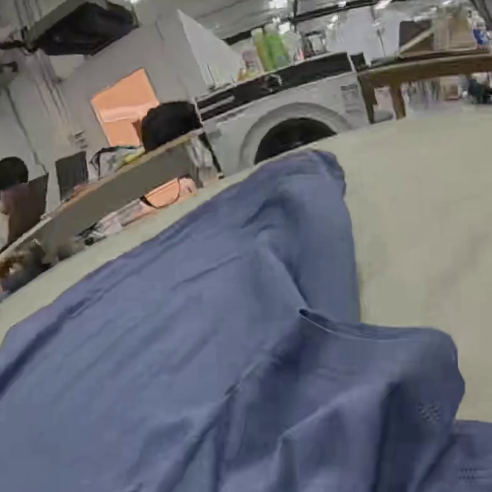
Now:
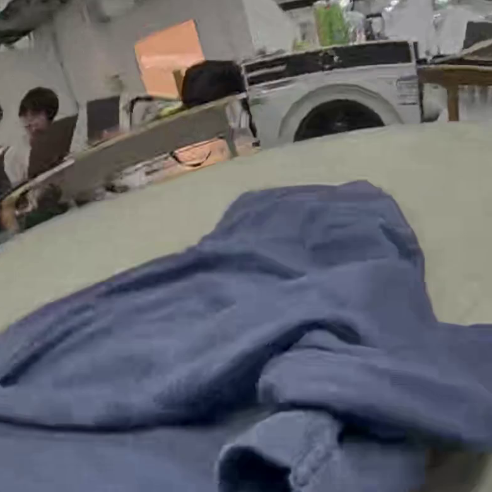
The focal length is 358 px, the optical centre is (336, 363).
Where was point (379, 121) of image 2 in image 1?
[331, 131]
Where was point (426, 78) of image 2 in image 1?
[371, 84]
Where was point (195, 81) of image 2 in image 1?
[153, 125]
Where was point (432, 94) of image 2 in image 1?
[383, 100]
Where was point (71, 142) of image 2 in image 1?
[45, 202]
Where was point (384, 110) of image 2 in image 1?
[334, 120]
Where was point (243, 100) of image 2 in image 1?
[201, 136]
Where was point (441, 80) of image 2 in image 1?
[385, 83]
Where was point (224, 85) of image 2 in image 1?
[181, 125]
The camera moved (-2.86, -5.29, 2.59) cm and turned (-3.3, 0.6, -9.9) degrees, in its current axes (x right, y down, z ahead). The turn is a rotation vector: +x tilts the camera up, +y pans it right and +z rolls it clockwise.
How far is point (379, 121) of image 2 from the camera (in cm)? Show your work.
Same point in image 1: (331, 131)
Lens distortion: too large to triangulate
Depth by eye: about 109.2 cm
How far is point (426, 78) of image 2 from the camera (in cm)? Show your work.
Same point in image 1: (371, 84)
Lens distortion: too large to triangulate
Depth by eye: about 96.7 cm
